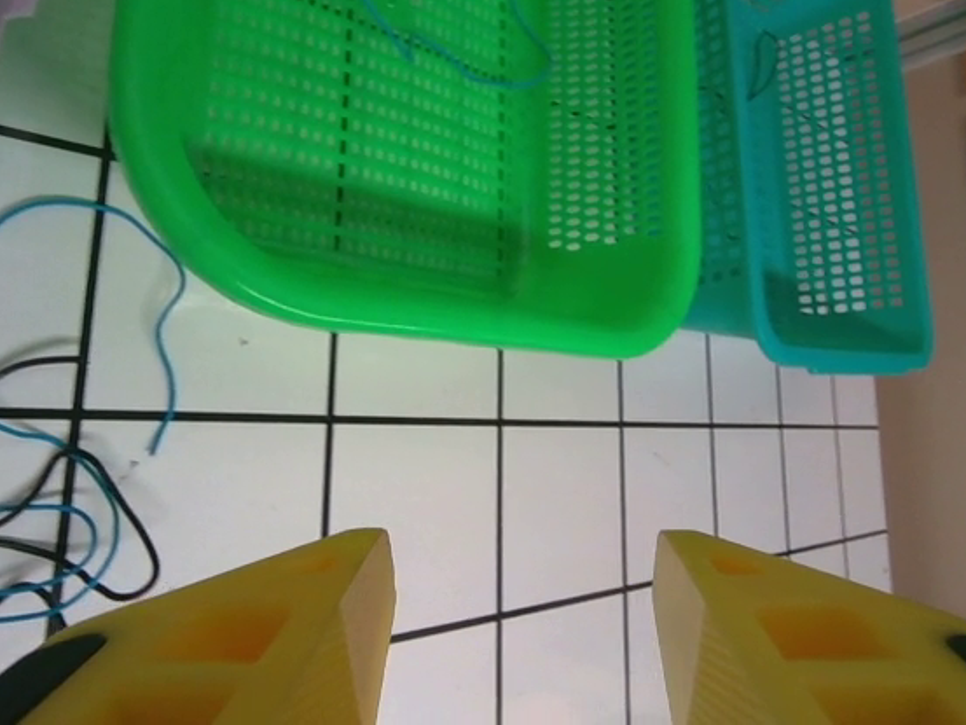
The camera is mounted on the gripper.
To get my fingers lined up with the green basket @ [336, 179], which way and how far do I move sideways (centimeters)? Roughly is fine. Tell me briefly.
Just about 9 centimetres left.

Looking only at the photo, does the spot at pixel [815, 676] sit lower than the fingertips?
Yes.

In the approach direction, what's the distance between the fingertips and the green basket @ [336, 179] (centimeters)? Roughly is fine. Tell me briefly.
Around 25 centimetres forward.

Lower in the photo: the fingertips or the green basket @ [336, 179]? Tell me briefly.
In the photo, the fingertips appear lower than the green basket @ [336, 179].

